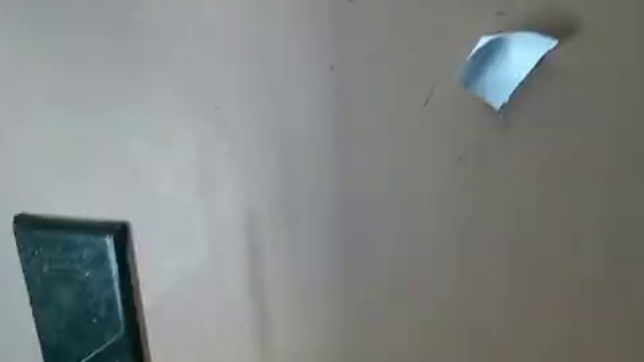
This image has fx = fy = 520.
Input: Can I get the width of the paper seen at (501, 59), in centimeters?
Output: approximately 6 cm
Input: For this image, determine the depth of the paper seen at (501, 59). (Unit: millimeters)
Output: approximately 412 mm
